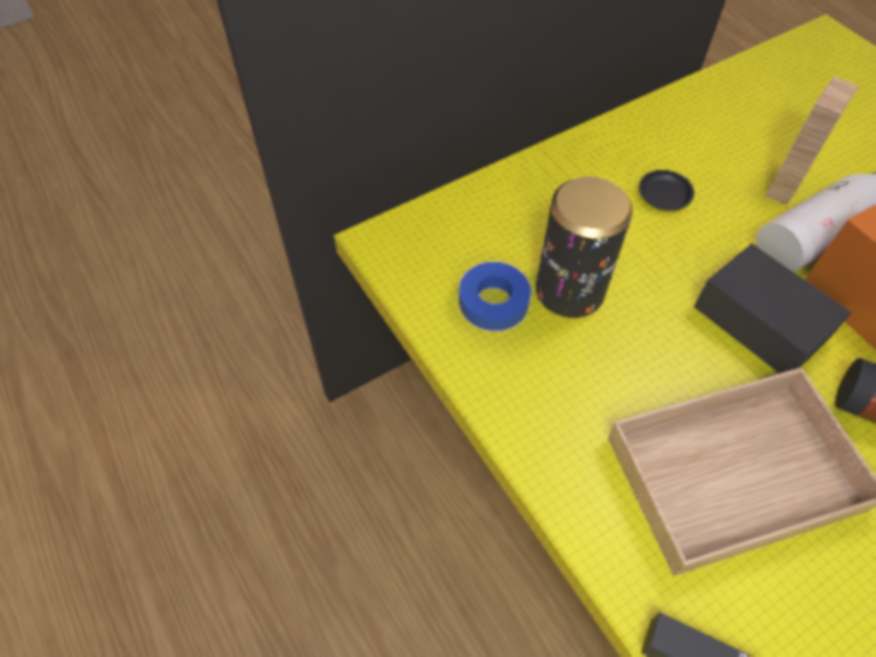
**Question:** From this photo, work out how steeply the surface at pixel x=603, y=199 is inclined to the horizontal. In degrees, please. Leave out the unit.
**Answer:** 0

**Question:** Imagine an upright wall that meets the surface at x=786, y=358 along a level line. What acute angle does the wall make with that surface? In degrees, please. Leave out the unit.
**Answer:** 0

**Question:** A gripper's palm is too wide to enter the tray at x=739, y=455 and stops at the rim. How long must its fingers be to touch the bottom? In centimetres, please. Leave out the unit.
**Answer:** 2.8

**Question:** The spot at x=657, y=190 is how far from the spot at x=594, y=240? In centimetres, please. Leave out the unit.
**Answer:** 22.4

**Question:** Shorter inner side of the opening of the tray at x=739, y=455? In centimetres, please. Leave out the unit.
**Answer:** 11.2

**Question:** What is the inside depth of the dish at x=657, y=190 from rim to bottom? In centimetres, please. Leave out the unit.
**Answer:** 0.7

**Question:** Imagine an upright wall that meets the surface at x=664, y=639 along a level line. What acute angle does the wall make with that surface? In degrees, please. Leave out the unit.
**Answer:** 90

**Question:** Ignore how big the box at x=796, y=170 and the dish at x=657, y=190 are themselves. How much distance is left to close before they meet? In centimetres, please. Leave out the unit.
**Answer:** 7.6

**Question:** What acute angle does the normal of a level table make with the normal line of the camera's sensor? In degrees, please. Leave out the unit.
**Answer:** 33

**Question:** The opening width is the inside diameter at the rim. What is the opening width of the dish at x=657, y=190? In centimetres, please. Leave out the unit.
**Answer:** 5.0

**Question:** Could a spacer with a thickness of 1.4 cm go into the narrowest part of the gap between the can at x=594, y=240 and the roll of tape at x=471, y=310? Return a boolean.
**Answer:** False

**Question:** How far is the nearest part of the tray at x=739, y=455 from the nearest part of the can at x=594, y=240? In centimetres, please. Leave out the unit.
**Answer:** 11.5

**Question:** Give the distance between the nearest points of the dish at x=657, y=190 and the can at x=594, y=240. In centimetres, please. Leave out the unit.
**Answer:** 10.6

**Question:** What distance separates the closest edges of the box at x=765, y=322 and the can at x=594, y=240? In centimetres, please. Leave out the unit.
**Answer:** 8.1

